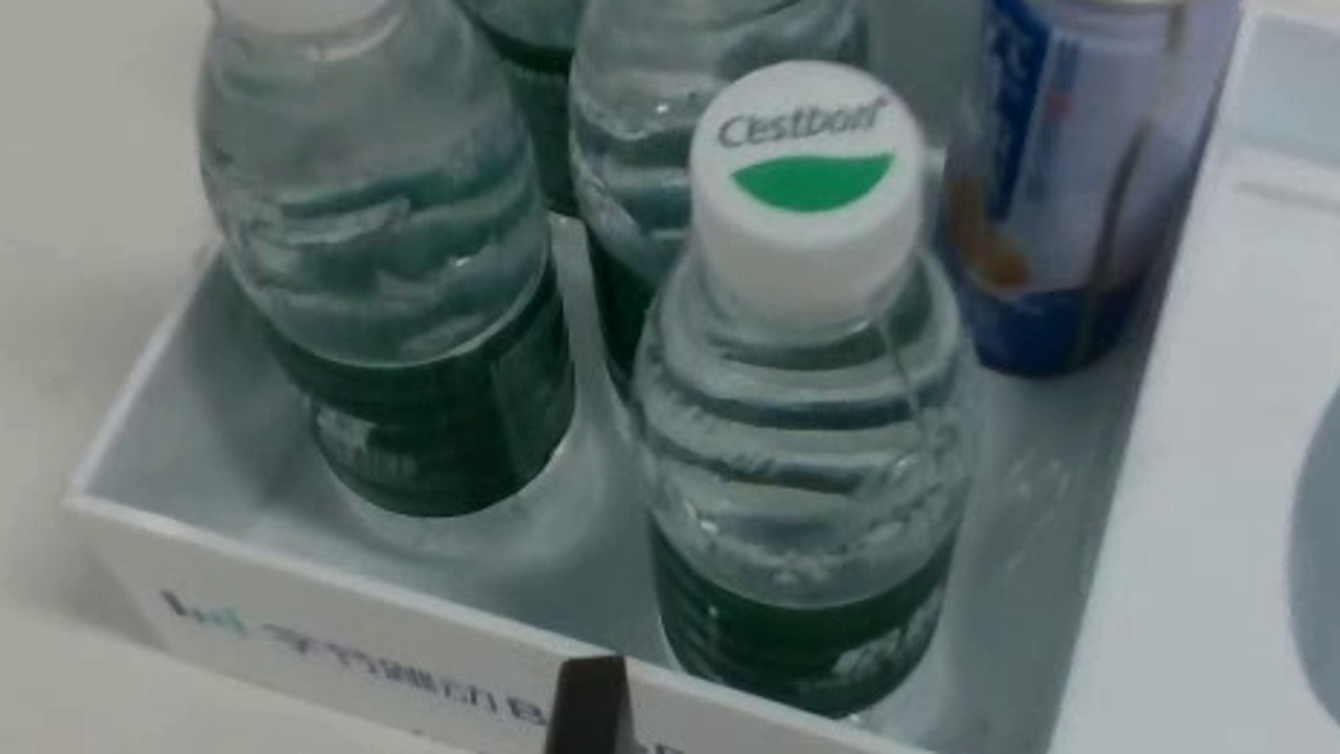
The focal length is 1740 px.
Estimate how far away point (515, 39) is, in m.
0.36
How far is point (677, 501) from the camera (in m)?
0.29
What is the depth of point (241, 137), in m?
0.29
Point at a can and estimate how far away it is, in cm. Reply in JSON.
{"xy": [1090, 88], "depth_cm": 33.8}
